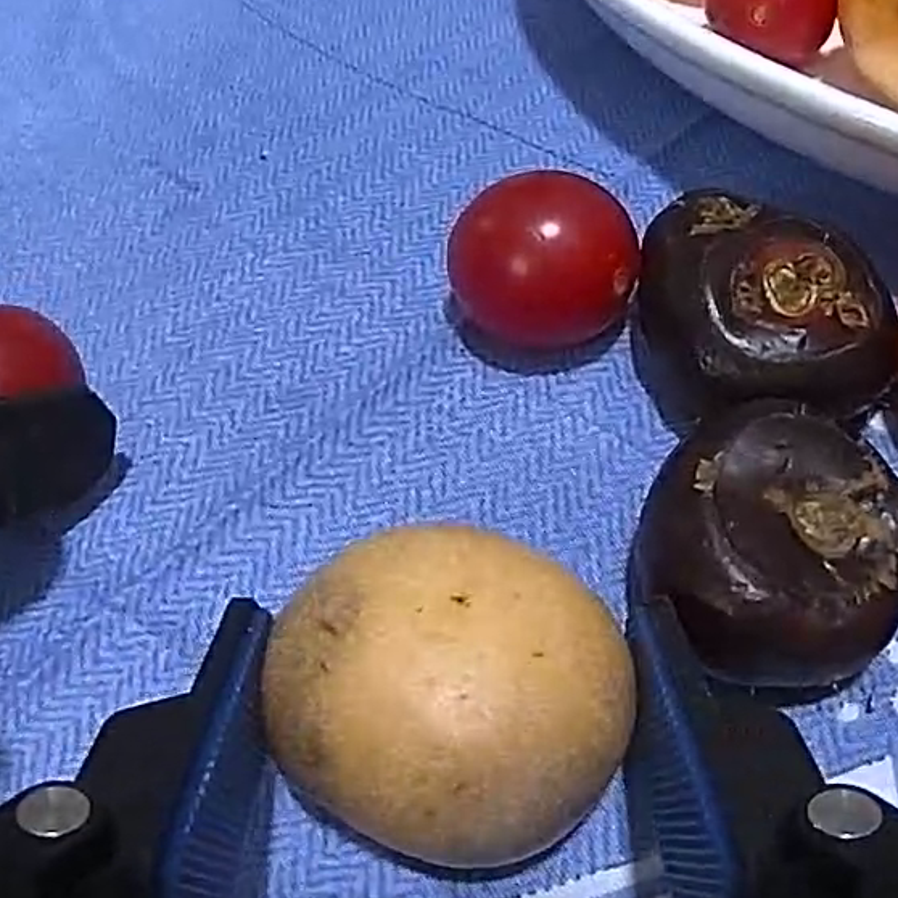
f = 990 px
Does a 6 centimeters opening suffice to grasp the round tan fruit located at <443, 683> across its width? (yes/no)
Yes.
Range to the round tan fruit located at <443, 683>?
4.0 inches.
